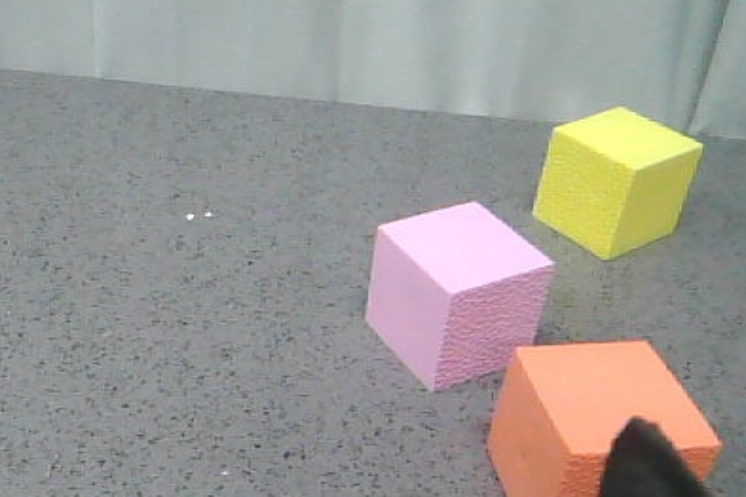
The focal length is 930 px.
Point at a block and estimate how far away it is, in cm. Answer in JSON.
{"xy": [458, 291], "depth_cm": 41.3}
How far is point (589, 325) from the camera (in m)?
0.501
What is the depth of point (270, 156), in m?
0.631
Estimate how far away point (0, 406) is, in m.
0.426
